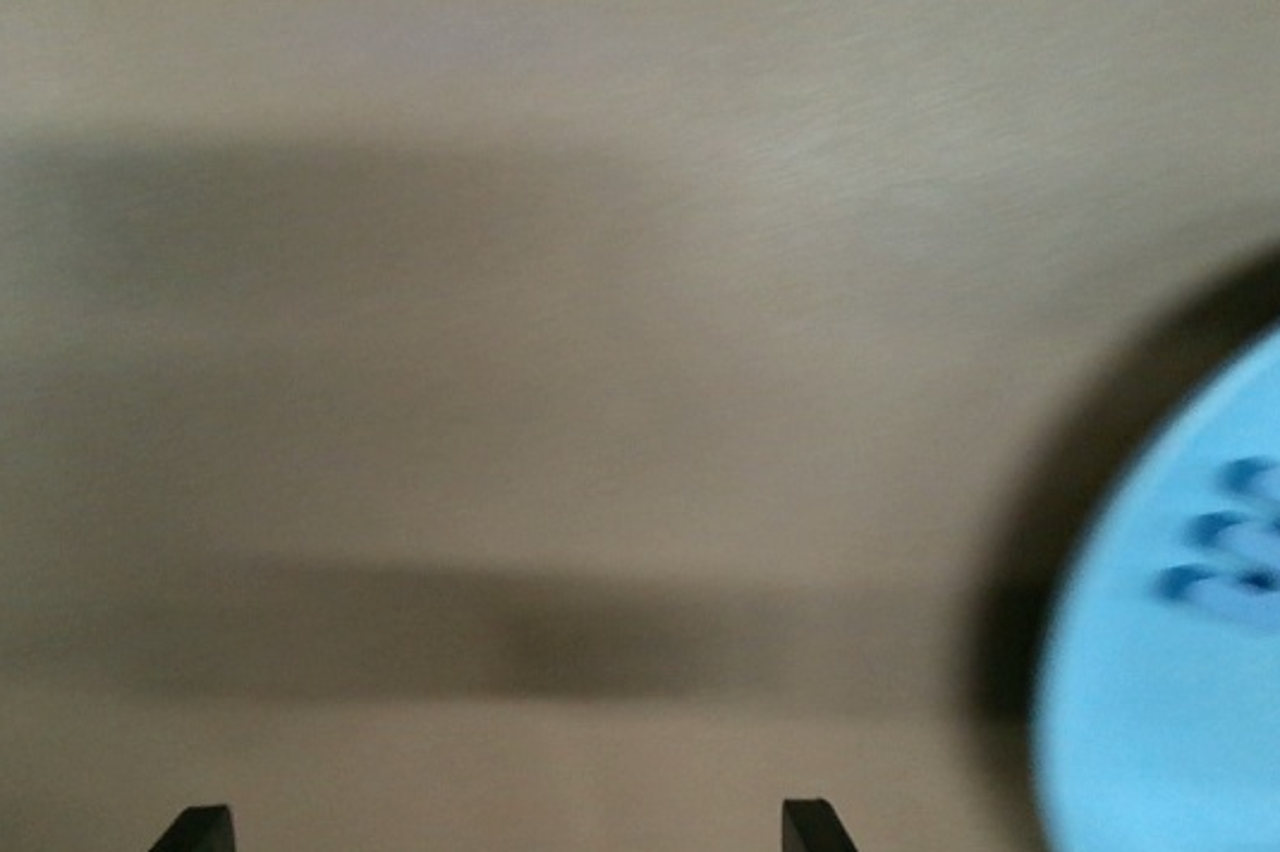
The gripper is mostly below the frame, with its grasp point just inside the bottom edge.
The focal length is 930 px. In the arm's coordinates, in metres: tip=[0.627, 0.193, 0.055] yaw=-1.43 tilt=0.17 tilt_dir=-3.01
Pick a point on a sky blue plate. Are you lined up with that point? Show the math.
Sky blue plate: at (1185, 671)
Spot straight below the gripper: (524, 661)
Offset right in the image: about 0.156 m
Offset up in the image: about -0.003 m
Image right, in the arm's axes = (cos(yaw), sin(yaw)) = (cos(-1.43), sin(-1.43)) = (0.140, -0.990)
Image up, in the arm's axes = (-sin(yaw), cos(yaw)) = (0.990, 0.140)
Move = offset right * image right + offset up * image up = 0.156 * (0.140, -0.990) + (-0.003) * (0.990, 0.140) = (0.019, -0.155) m
New position = tip + move = (0.627, 0.193) + (0.019, -0.155) = (0.646, 0.038) m
Length of the move = sqrt(0.019^2 + (-0.155)^2) = 0.156 m
Lined up (within 0.02 m)? 0.156 >= 0.02, so no
